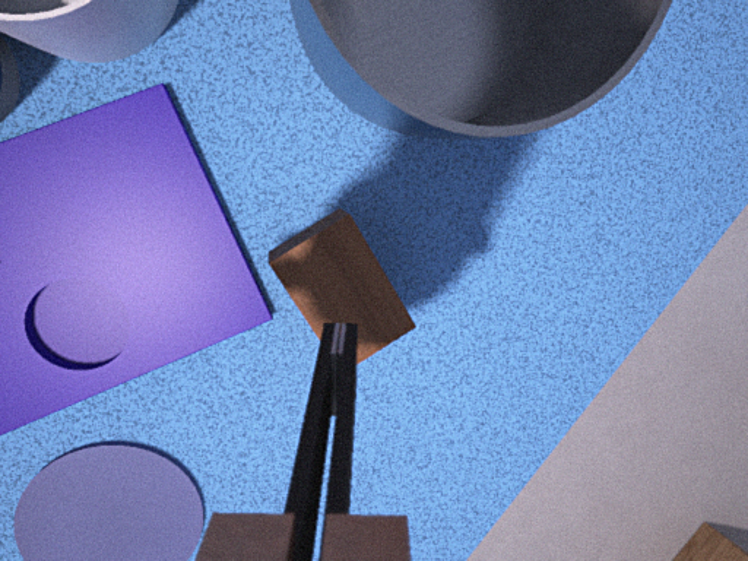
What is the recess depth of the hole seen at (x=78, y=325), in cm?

0.7 centimetres.

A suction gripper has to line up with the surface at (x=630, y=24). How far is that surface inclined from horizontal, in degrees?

89°.

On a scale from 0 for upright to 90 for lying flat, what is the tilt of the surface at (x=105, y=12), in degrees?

0°.

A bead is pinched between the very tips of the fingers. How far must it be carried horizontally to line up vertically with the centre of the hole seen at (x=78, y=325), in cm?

11.2 centimetres.

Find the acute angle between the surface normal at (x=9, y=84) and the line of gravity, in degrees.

90°.

